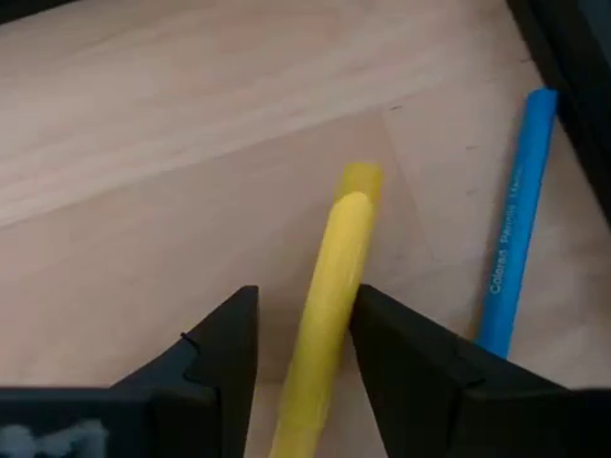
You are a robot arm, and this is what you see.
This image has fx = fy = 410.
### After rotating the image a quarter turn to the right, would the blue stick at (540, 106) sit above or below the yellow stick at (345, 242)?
Below.

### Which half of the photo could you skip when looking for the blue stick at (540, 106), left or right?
Left.

